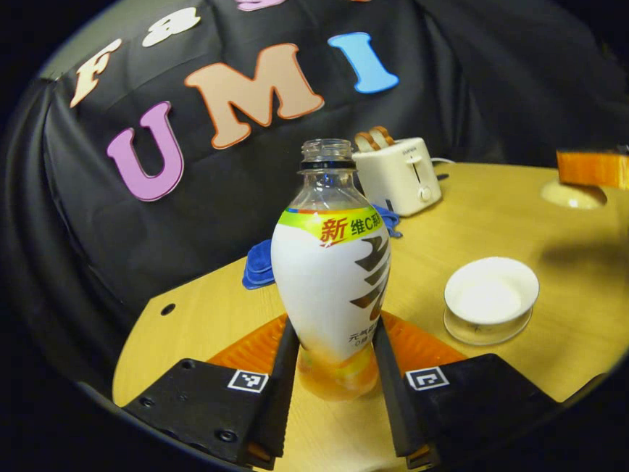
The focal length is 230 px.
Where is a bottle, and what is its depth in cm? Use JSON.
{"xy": [330, 241], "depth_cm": 8.7}
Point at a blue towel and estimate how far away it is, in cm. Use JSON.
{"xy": [259, 275], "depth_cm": 43.7}
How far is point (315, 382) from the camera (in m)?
0.112
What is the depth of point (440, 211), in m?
0.437
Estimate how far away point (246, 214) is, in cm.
64.6
